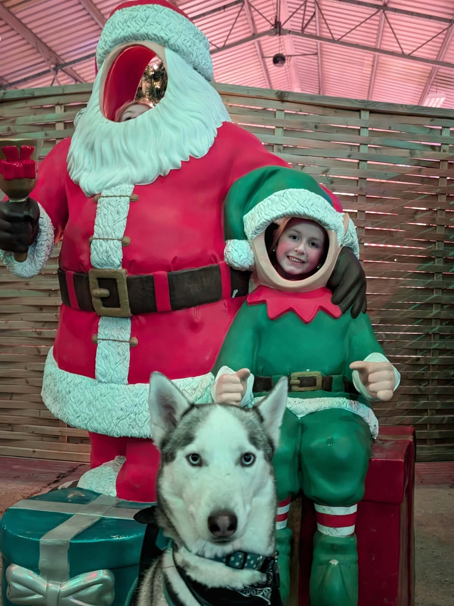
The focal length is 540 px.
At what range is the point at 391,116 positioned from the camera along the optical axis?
2.81 meters

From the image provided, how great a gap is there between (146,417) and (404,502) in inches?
27.7

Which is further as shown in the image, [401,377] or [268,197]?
[401,377]

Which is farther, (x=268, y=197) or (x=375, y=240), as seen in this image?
(x=375, y=240)

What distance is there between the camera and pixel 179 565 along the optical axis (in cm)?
80

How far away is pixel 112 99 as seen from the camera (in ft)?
5.34

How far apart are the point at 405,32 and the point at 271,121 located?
4.57 metres

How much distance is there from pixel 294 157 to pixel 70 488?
1947 millimetres

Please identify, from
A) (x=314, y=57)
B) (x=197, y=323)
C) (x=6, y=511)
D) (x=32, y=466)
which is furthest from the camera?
(x=314, y=57)

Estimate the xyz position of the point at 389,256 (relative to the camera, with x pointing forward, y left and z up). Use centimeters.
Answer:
(292, -88, 25)

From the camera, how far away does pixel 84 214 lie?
1499mm

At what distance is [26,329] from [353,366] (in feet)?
7.19

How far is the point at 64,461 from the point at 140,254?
1.89 m

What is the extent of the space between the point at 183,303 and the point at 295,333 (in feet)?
1.02

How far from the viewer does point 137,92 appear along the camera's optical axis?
1.64 m

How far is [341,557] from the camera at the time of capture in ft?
3.96

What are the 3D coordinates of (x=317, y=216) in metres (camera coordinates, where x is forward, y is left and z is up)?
(1.36, -0.23, 0.22)

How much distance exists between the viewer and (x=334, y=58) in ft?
24.4

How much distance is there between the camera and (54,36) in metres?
5.70

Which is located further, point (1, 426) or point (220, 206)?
point (1, 426)

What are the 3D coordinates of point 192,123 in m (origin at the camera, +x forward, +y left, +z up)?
(1.50, 0.10, 0.49)

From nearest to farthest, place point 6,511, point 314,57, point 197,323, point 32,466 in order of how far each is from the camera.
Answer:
point 6,511, point 197,323, point 32,466, point 314,57

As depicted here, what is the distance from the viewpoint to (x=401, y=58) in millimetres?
6777
